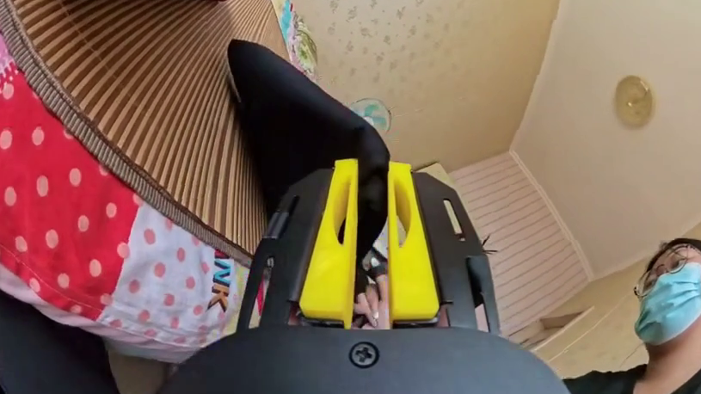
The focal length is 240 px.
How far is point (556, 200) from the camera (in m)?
3.340
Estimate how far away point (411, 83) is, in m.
2.533
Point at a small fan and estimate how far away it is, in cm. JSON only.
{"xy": [370, 110], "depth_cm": 225.9}
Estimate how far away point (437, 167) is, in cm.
358.6
